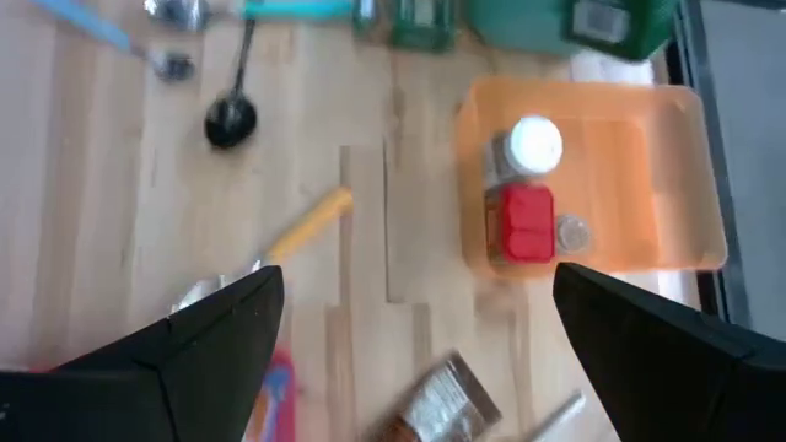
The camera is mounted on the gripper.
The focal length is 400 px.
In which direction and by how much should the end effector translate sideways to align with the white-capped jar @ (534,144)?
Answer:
right by 10.2cm
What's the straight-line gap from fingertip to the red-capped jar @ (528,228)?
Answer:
24.2cm
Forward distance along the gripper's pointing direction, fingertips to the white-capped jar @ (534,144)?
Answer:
21.8cm
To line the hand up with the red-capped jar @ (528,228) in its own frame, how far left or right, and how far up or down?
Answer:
right by 10.2cm, down by 6.8cm
